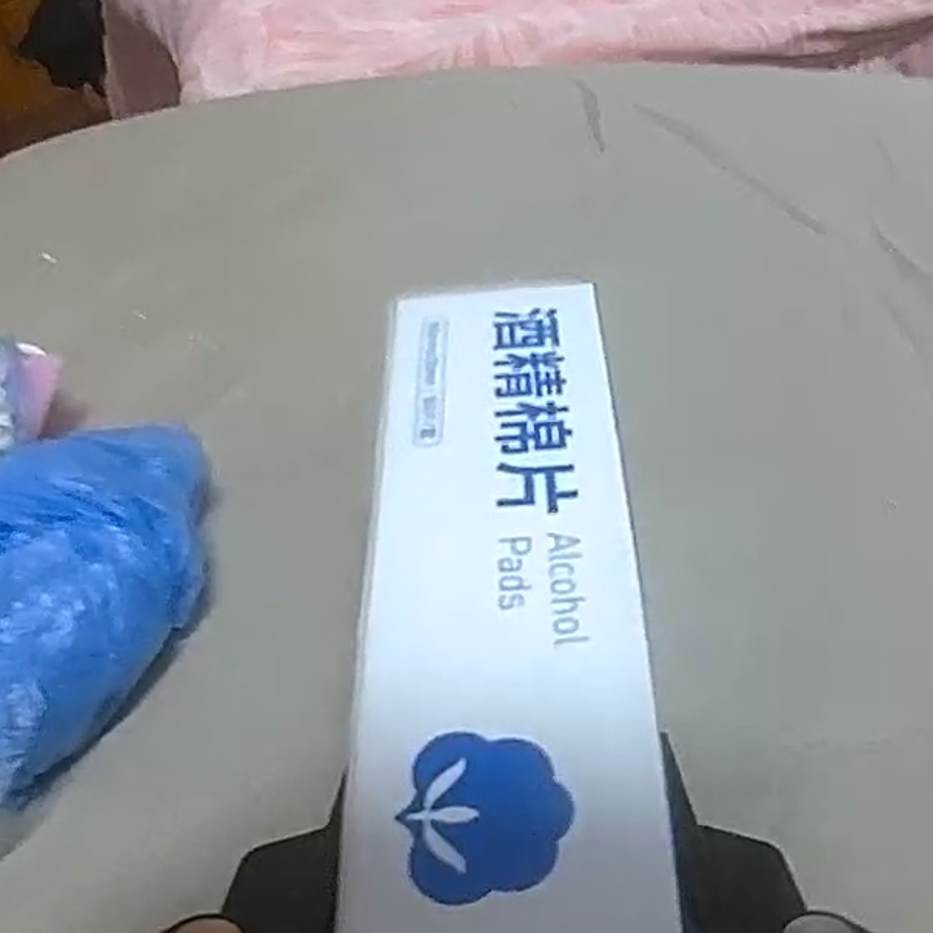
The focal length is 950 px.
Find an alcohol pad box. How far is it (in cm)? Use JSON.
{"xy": [502, 641], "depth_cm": 9.8}
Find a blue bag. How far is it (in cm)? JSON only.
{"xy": [33, 625], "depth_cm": 15.8}
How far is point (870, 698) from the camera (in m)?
0.148
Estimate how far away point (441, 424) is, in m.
0.121
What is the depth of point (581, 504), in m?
0.110
